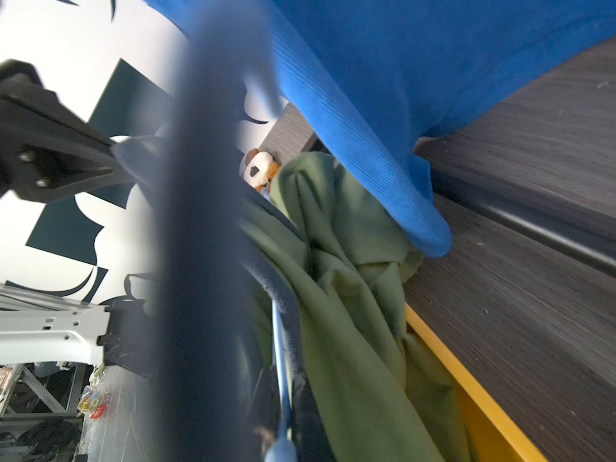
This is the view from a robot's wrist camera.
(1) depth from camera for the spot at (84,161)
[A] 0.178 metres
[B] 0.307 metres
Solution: A
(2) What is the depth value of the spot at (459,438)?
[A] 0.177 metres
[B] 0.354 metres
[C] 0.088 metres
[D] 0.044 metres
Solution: A
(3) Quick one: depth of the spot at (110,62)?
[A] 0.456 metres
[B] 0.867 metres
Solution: A
